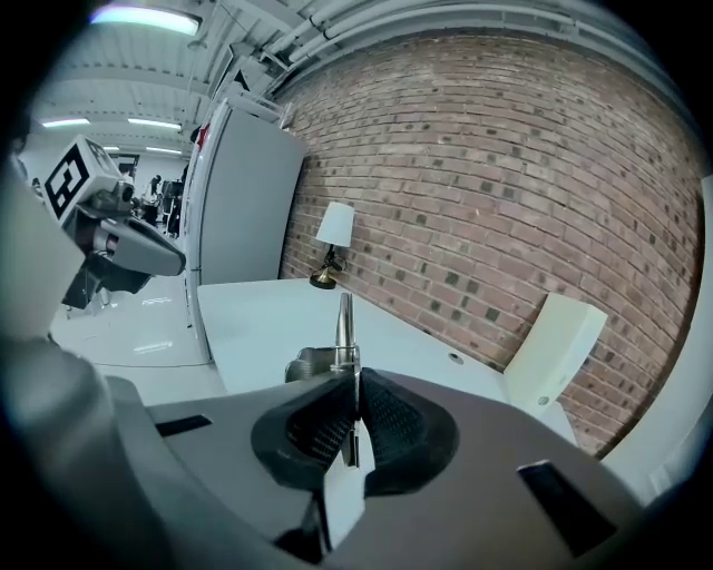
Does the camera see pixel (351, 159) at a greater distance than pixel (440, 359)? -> yes
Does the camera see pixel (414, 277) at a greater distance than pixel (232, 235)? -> no
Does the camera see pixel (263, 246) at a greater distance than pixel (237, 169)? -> yes
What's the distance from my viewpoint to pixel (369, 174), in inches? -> 28.1 inches
